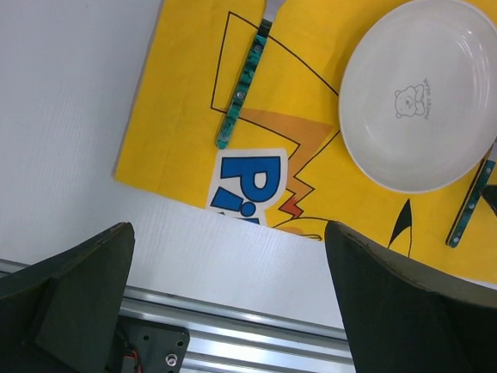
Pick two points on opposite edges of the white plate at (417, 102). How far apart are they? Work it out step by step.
Actual size ≈ 19.7 cm
Edges: (417, 0), (417, 192)
Apparent size = 192 - 0 = 192 px
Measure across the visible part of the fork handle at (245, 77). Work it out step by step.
Actual size ≈ 13.1 cm
Edges: (219, 147), (267, 20)
Apparent size = √((267 - 219)² + (147 - 20)²) = 136 px
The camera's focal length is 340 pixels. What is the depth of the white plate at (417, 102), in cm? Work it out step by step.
Distance from the camera = focal length · actual size / apparent size = 340 · 19.7 / 192 = 34.9 cm
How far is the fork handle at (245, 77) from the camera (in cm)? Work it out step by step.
Distance from the camera = focal length · actual size / apparent size = 340 · 13.1 / 136 = 32.8 cm
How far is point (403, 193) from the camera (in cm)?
39.7
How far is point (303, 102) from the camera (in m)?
0.35
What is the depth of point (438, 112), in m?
0.38
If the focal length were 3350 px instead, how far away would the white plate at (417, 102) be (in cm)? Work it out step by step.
Distance from the camera = focal length · actual size / apparent size = 3350 · 19.7 / 192 = 343.7 cm
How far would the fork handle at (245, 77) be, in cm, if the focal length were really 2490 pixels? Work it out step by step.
Distance from the camera = focal length · actual size / apparent size = 2490 · 13.1 / 136 = 239.8 cm
